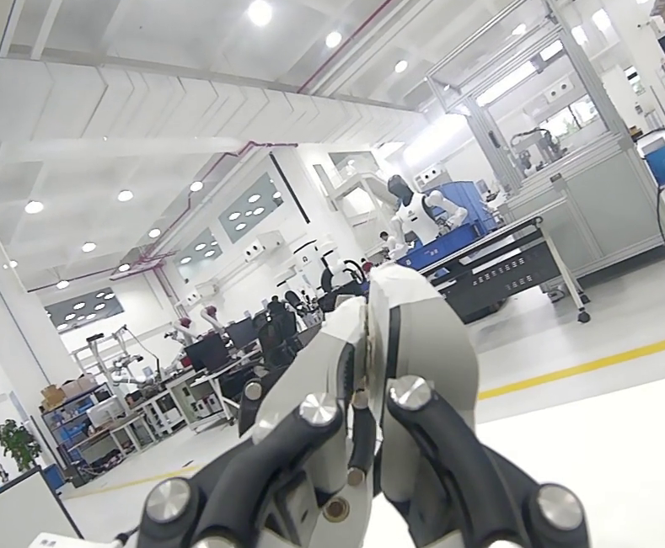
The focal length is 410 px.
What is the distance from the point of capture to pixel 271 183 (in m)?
6.36

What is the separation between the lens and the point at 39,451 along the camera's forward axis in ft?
17.45

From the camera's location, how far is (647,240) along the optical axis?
8.534 feet

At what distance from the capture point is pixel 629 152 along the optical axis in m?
2.53
